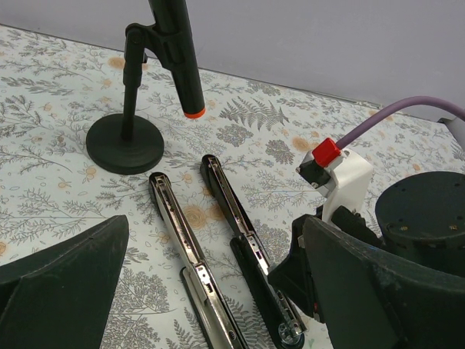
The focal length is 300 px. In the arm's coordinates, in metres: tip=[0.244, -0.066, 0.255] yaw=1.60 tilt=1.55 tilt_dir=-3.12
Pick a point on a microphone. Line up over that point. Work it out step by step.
Microphone: at (171, 17)
Going straight down, the gripper lands at: (151, 333)
Offset right in the picture ≈ -0.046 m (measured in the arm's xy plane; from this camera angle, the point appears right of the landing spot)
Offset up in the picture ≈ 0.247 m
Picture right, in the arm's axes = (cos(yaw), sin(yaw)) = (cos(1.60), sin(1.60)) = (-0.029, 1.000)
Picture up, in the arm's axes = (-sin(yaw), cos(yaw)) = (-1.000, -0.029)
Move = offset right * picture right + offset up * picture up = -0.046 * (-0.029, 1.000) + 0.247 * (-1.000, -0.029) = (-0.246, -0.053) m
New position = tip + move = (0.244, -0.066) + (-0.246, -0.053) = (-0.002, -0.119) m
Distance to move = sqrt((-0.246)^2 + (-0.053)^2) = 0.252 m
Lined up already (within 0.02 m)? 0.252 >= 0.02, so no
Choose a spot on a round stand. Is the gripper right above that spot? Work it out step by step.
Round stand: at (135, 157)
Going straight down, the gripper lands at: (151, 333)
Offset right in the picture ≈ -0.058 m
Offset up in the picture ≈ 0.229 m
Picture right, in the arm's axes = (cos(yaw), sin(yaw)) = (cos(1.60), sin(1.60)) = (-0.029, 1.000)
Picture up, in the arm's axes = (-sin(yaw), cos(yaw)) = (-1.000, -0.029)
Move = offset right * picture right + offset up * picture up = -0.058 * (-0.029, 1.000) + 0.229 * (-1.000, -0.029) = (-0.227, -0.065) m
New position = tip + move = (0.244, -0.066) + (-0.227, -0.065) = (0.017, -0.131) m
Distance to move = sqrt((-0.227)^2 + (-0.065)^2) = 0.236 m
Lined up (within 0.02 m)? 0.236 >= 0.02, so no
